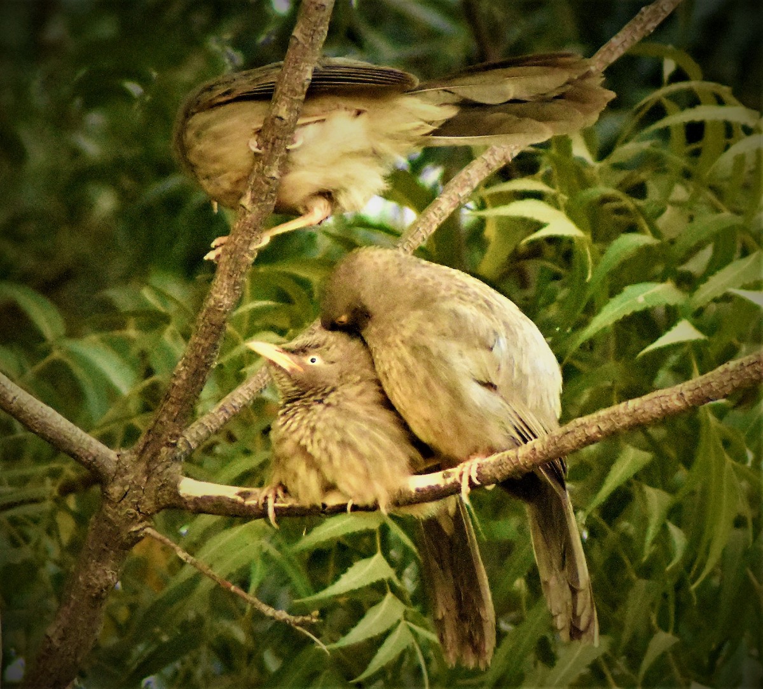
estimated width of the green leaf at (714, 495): 2.0 cm
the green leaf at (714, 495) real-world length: 8.9 cm
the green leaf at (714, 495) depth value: 74.5 cm
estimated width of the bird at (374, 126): 6.5 cm
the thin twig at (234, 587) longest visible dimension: 9.8 cm
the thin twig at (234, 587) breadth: 0.4 cm
